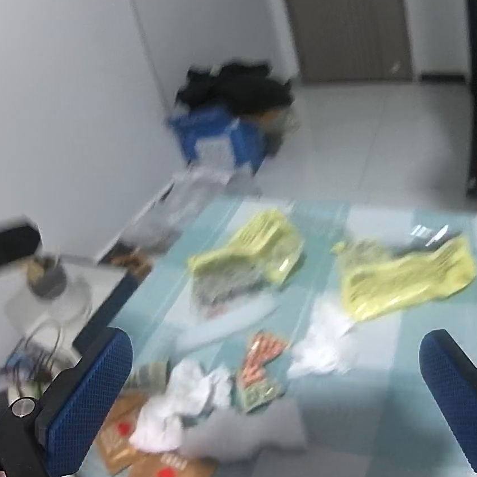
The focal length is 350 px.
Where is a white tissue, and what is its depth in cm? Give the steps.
Position in the image: (326, 349)
Edges: (305, 336), (353, 361)
Apparent size = sqrt((353 - 305)^2 + (361 - 336)^2) = 54 px
Physical size ≈ 4.2 cm
Depth = focal length * physical size / apparent size = 350 * 4.2 / 54 = 27.2 cm
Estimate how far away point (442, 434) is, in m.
0.189
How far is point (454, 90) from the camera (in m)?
1.887
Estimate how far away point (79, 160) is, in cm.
97.1
